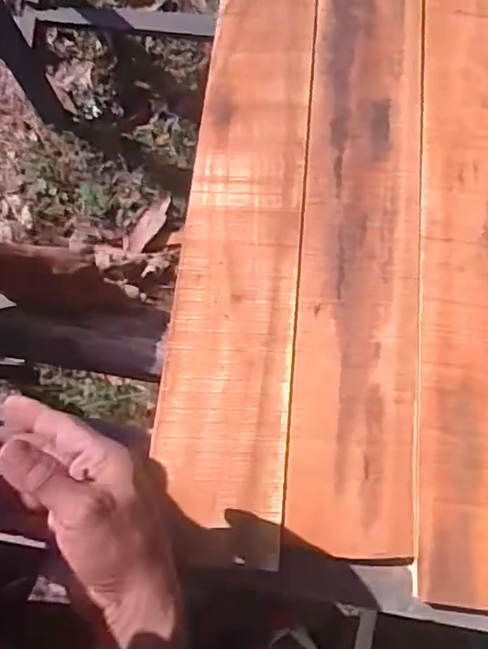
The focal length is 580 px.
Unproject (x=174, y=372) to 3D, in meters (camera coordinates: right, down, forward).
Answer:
(-0.063, 0.044, 0.566)

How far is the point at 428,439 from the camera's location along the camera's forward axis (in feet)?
1.719

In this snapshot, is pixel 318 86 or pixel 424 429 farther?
pixel 318 86

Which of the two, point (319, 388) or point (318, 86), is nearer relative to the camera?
point (319, 388)

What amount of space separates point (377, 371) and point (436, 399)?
0.059 meters

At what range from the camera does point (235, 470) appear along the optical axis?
53.8 centimetres

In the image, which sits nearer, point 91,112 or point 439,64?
point 439,64

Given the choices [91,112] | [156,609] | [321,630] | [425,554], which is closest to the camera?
[156,609]

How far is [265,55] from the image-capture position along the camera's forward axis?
617 mm

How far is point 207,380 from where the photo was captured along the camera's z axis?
0.557 m

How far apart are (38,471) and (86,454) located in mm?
35

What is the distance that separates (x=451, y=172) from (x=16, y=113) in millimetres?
1413

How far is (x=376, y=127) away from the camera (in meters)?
0.589

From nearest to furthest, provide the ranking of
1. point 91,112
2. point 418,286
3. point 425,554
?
1. point 425,554
2. point 418,286
3. point 91,112

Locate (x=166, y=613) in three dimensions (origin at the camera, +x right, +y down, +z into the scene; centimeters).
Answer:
(-4.2, 16.4, 35.2)

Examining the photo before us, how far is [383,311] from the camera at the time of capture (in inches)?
21.66

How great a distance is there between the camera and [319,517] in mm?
522

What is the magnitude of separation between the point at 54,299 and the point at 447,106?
1.519ft

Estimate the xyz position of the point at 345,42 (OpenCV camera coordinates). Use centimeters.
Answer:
(11.5, -31.7, 62.5)

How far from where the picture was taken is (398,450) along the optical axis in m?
0.526

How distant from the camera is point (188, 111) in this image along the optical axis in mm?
1504

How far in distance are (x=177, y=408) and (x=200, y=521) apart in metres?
0.102

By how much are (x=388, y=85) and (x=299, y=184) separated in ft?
0.483
